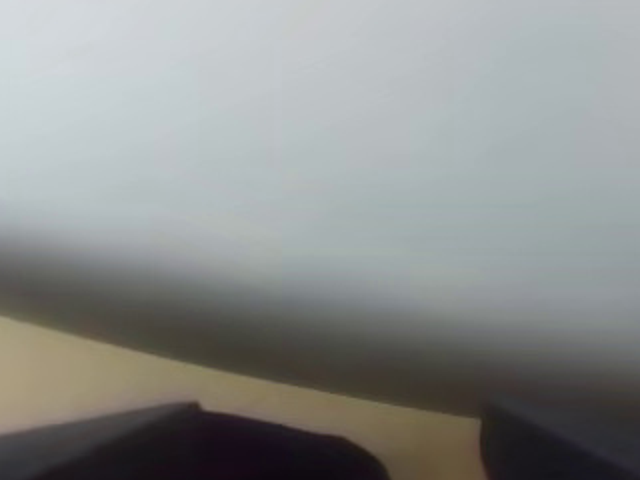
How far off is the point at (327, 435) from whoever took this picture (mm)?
277 mm
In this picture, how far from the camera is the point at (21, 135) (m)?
0.406 m
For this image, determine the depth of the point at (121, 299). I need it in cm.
48.9 cm
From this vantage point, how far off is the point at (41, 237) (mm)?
466 mm
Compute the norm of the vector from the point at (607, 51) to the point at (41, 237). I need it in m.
0.386 m
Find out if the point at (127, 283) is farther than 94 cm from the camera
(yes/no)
no
